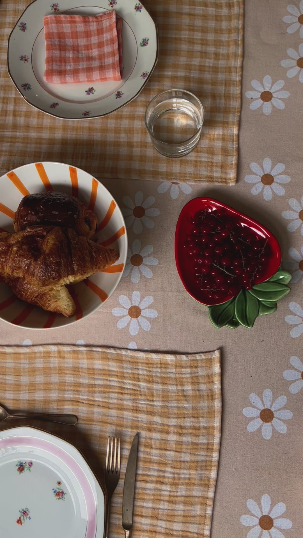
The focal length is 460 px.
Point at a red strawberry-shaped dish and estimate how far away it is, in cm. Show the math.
Position in the image: (228, 262)
Endpoints: (187, 203), (263, 313)
Size in the image = √((263 − 187)² + (313 − 203)²) = 134 px
Physical size ≈ 19.1 cm
Depth = focal length × physical size / size in the image = 460 × 19.1 / 134 = 65.6 cm
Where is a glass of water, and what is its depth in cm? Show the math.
Position in the image: (174, 122)
Endpoints: (173, 156), (176, 89)
Size in the image = √((176 − 173)² + (156 − 89)²) = 67 px
Physical size ≈ 10.2 cm
Depth = focal length × physical size / size in the image = 460 × 10.2 / 67 = 70.0 cm
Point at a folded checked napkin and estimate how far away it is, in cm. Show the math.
Position in the image: (83, 48)
Endpoints: (46, 51), (121, 44)
Size in the image = √((121 − 46)² + (51 − 44)²) = 75 px
Physical size ≈ 11.2 cm
Depth = focal length × physical size / size in the image = 460 × 11.2 / 75 = 68.7 cm
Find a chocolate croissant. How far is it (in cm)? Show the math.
Position in the image: (55, 212)
Endpoints: (18, 208), (96, 219)
Size in the image = √((96 − 18)² + (219 − 208)²) = 79 px
Physical size ≈ 10.5 cm
Depth = focal length × physical size / size in the image = 460 × 10.5 / 79 = 61.1 cm
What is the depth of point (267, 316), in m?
0.674
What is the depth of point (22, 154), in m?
0.710
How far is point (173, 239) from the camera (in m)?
0.691
